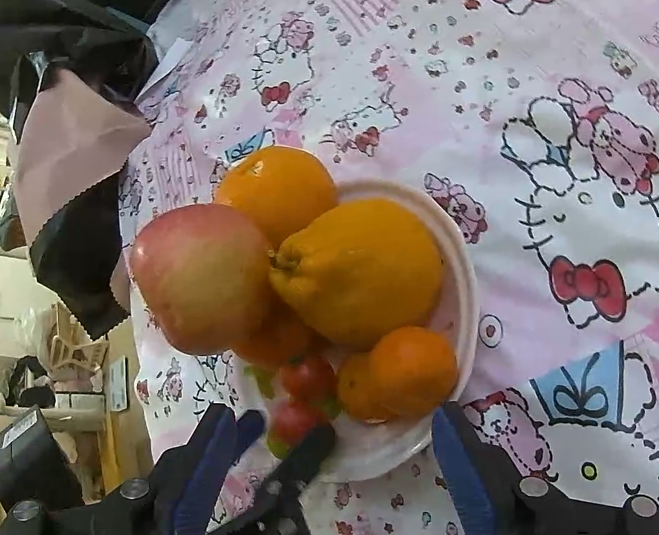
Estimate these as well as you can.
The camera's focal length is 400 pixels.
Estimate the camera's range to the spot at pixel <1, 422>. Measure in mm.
The depth is 1010 mm.
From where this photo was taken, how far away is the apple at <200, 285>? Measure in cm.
Estimated at 17.5 cm.
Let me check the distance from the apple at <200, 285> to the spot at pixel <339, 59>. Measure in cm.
approx 27.6 cm
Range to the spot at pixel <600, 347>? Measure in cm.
Estimated at 16.0 cm.
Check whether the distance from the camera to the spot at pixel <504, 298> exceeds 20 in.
no
